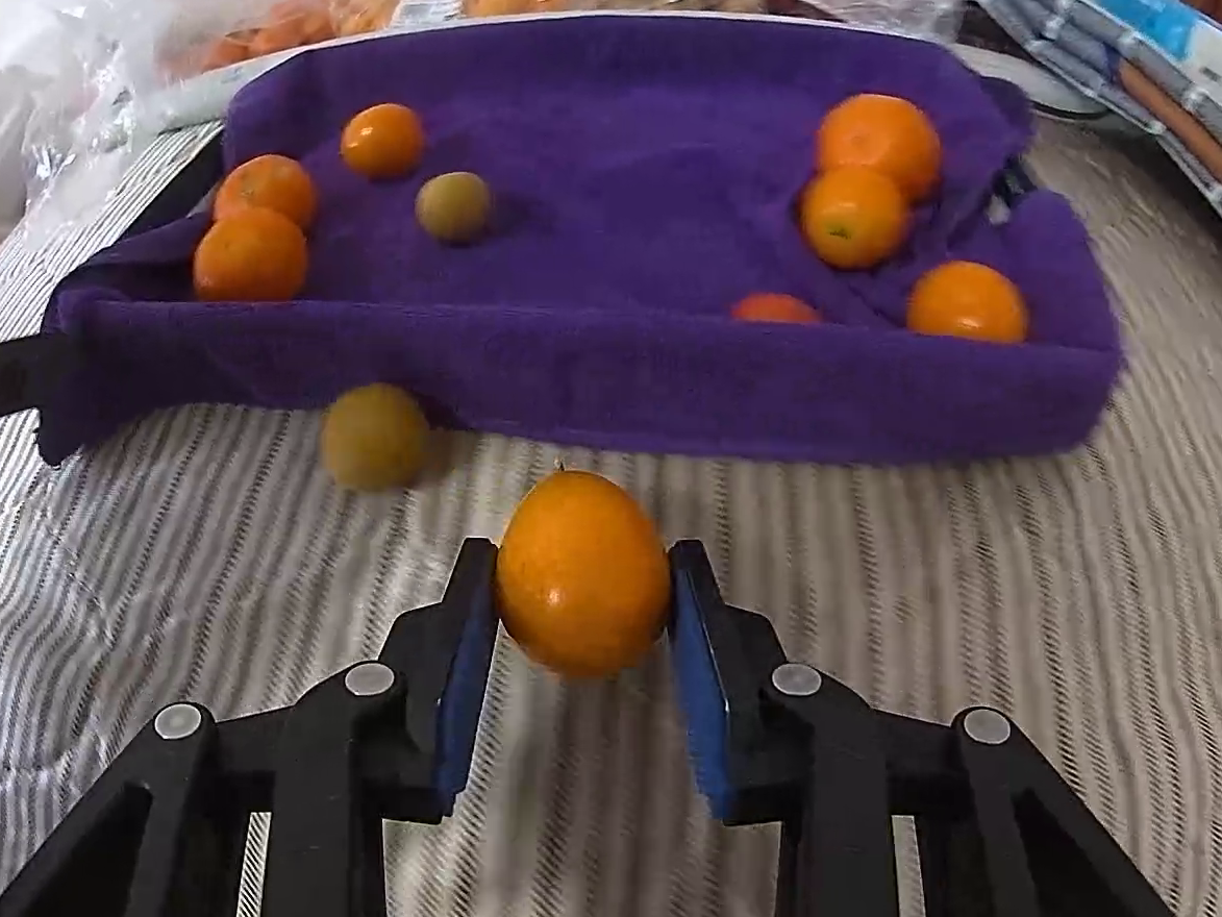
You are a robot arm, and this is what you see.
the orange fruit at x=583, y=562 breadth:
3 centimeters
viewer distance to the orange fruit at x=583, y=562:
10 centimeters
